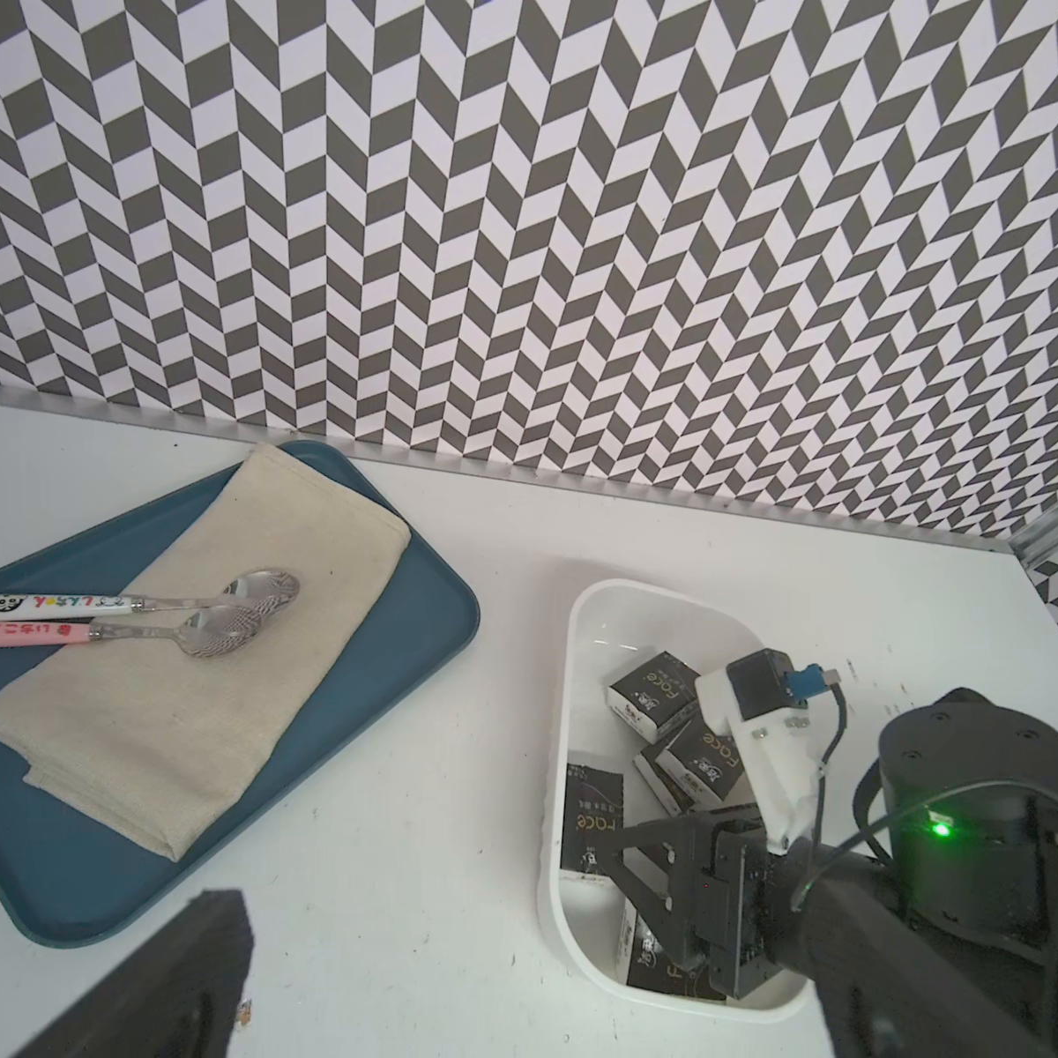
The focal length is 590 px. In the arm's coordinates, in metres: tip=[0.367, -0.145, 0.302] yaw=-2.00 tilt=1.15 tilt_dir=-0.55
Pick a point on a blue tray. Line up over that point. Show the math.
Blue tray: pixel (70, 875)
Going straight down, the gripper lands at: (334, 991)
Error right in the picture ≈ -0.147 m
Error up in the picture ≈ 0.046 m
Picture right, in the arm's axes = (cos(yaw), sin(yaw)) = (cos(-2.00), sin(-2.00)) = (-0.416, -0.909)
Picture up, in the arm's axes = (-sin(yaw), cos(yaw)) = (0.909, -0.416)
Move = error right × picture right + error up × picture up = -0.147 × (-0.416, -0.909) + 0.046 × (0.909, -0.416) = (0.103, 0.114) m
New position = tip + move = (0.367, -0.145) + (0.103, 0.114) = (0.470, -0.031) m
Distance to move = √(0.103² + 0.114²) = 0.154 m
Lined up already (within 0.02 m)? 0.154 ≥ 0.02, so no
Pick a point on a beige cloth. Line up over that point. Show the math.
Beige cloth: pixel (145, 733)
Going straight down, the gripper lands at: (334, 991)
Error right in the picture ≈ -0.128 m
Error up in the picture ≈ 0.117 m
Picture right, in the arm's axes = (cos(yaw), sin(yaw)) = (cos(-2.00), sin(-2.00)) = (-0.416, -0.909)
Picture up, in the arm's axes = (-sin(yaw), cos(yaw)) = (0.909, -0.416)
Move = error right × picture right + error up × picture up = -0.128 × (-0.416, -0.909) + 0.117 × (0.909, -0.416) = (0.160, 0.068) m
New position = tip + move = (0.367, -0.145) + (0.160, 0.068) = (0.527, -0.077) m
Distance to move = √(0.160² + 0.068²) = 0.174 m
Lined up already (within 0.02 m)? 0.174 ≥ 0.02, so no
